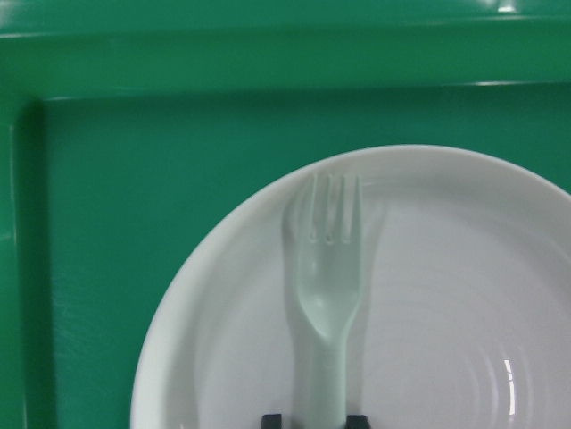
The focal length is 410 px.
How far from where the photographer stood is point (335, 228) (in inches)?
5.91

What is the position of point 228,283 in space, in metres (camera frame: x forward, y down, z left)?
(0.150, 0.024, 0.021)

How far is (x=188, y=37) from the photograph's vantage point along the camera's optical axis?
13.0 cm

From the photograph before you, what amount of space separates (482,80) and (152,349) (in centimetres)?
15.7

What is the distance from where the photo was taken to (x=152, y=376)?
14.1 cm

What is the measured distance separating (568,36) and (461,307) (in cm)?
10.0

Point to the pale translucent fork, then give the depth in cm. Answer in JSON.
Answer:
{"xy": [326, 286], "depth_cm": 15.1}

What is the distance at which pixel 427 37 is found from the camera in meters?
0.135

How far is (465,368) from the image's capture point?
15.5 centimetres

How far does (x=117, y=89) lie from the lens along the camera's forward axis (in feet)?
0.507

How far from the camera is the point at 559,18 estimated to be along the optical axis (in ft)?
0.429

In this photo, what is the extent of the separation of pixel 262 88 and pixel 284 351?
0.099 metres

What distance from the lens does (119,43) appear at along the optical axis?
0.131 m

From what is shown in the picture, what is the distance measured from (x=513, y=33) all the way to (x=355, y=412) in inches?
5.60

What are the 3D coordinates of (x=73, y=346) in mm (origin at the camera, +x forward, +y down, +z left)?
(157, 49, 81)
